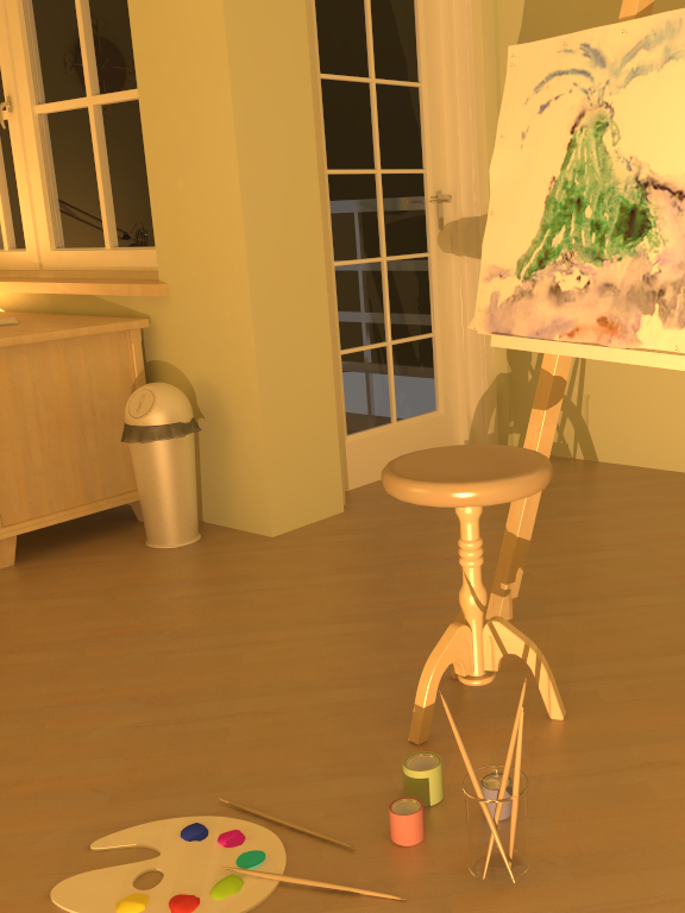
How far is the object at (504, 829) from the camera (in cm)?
170.9
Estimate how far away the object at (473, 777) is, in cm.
171.4
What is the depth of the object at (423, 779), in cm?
193.5
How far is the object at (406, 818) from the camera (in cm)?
181.7
